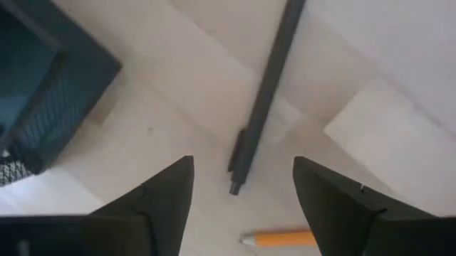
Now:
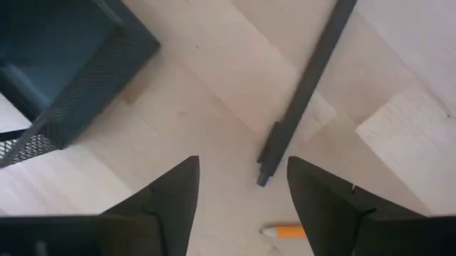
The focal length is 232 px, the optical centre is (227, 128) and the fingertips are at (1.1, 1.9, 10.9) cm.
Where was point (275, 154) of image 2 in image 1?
[244, 161]
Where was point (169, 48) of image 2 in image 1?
[131, 67]
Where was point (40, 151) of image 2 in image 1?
[17, 177]
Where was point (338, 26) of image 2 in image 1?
[291, 23]
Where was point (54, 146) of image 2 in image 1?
[30, 172]
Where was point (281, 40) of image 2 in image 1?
[237, 46]
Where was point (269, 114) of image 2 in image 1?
[235, 122]
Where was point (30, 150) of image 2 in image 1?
[7, 176]
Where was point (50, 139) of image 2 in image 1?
[25, 165]
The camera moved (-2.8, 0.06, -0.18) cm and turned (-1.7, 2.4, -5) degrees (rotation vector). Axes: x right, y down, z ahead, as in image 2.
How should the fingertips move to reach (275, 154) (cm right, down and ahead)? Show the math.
Same point in image 1: (244, 161)
Lens distortion: small
Corrected for the turn = (244, 161) rotated by (1.7, -2.4, 5) degrees = (232, 155)
Parallax in x = 232 - 275 = -43 px
Pixels from centre = 232 - 227 = 5 px
Depth = (focal length * move right - pixels from centre * move ahead) / parallax = (232 * (-2.8) - 5 * (-0.18)) / (-43) = (-649.6 - (-0.9)) / (-43) = -648.7 / (-43) = 15.1 cm
Right of the camera = (x - centre x) * depth / focal length = (275 - 227) * 15.1 / 232 = 3.1 cm
Down from the camera = (y - centre y) * depth / focal length = (154 - 128) * 15.1 / 232 = 1.7 cm
Offset = (right, down, depth) - fingertips = (3.1, 1.7, 15.1) - (1.1, 1.9, 10.9) = (2.0, -0.2, 4.2) cm
Between the fingers? no
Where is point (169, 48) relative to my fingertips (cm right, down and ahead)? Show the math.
Same point in image 1: (131, 67)
Lens distortion: small
Corrected for the turn = (131, 67) rotated by (1.7, -2.4, 5) degrees = (125, 50)
Parallax in x = 125 - 169 = -44 px
Pixels from centre = 125 - 227 = -102 px
Depth = (focal length * move right - pixels from centre * move ahead) / parallax = (232 * (-2.8) - (-102) * (-0.18)) / (-44) = (-649.6 - 18.36) / (-44) = -667.96 / (-44) = 15.2 cm
Right of the camera = (x - centre x) * depth / focal length = (169 - 227) * 15.2 / 232 = -3.8 cm
Down from the camera = (y - centre y) * depth / focal length = (48 - 128) * 15.2 / 232 = -5.2 cm
Offset = (right, down, depth) - fingertips = (-3.8, -5.2, 15.2) - (1.1, 1.9, 10.9) = (-4.9, -7.1, 4.3) cm
Between the fingers? no
